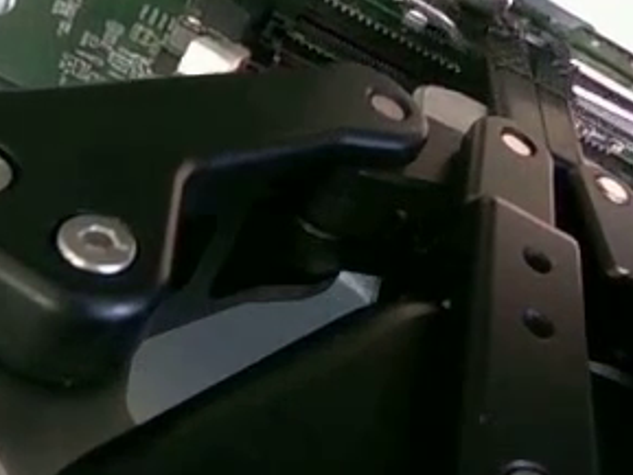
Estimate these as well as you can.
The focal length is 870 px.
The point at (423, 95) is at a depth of 12.5 centimeters.
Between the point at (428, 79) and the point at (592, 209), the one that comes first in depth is the point at (592, 209).
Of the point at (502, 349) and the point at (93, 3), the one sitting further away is the point at (93, 3).
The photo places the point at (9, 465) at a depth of 6.9 centimeters.
